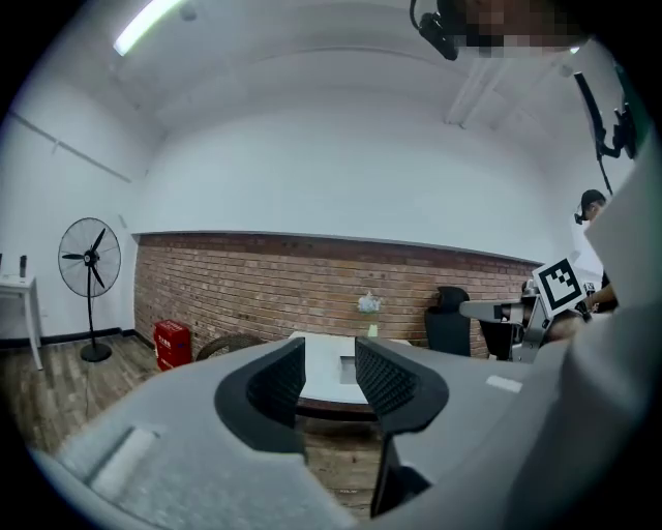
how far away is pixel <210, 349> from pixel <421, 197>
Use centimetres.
189.8 centimetres
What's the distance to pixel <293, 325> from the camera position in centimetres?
107.7 centimetres
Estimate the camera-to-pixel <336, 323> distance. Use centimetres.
106.3 centimetres
